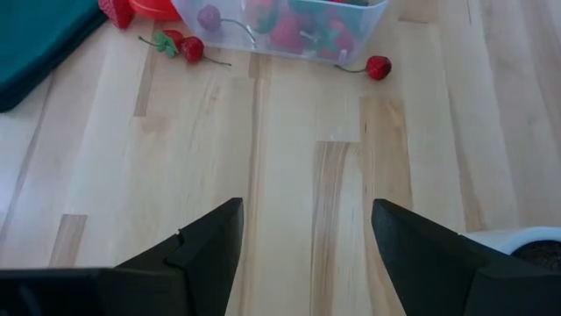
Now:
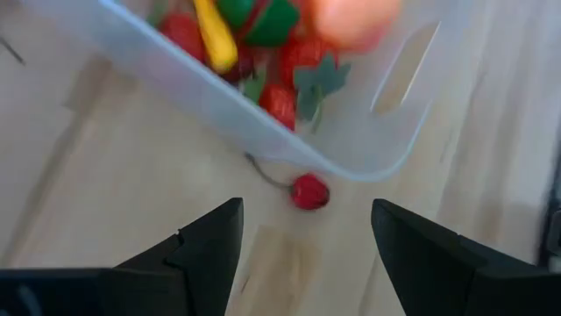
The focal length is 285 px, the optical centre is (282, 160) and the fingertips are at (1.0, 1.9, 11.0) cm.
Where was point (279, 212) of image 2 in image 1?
[365, 86]
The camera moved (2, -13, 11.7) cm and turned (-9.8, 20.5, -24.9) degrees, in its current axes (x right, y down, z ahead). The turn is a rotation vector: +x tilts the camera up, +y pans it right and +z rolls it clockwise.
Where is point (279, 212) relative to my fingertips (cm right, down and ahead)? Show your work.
In image 1: (365, 86)
Lens distortion: small
Without the rotation = (365, 86) rotated by (9.8, -20.5, 24.9) degrees = (299, 59)
Disparity in y = 59 − 212 = -153 px
Pixels from centre = 59 − 160 = -101 px
Depth = (focal length × move down − pixels from centre × move ahead) / disparity = (285 × (-13) − (-101) × 11.7) / (-153) = (-3705 − (-1181.7)) / (-153) = -2523.3 / (-153) = 16.5 cm
Right of the camera = (x − centre x) × depth / focal length = (279 − 282) × 16.5 / 285 = -0.2 cm
Down from the camera = (y − centre y) × depth / focal length = (212 − 160) × 16.5 / 285 = 3.0 cm
From the fingertips = (right, down, depth) − fingertips = (-0.2, 3.0, 16.5) − (1.0, 1.9, 11.0) = (-1.2, 1.1, 5.5) cm
Would the fingertips close on that exact spot? no
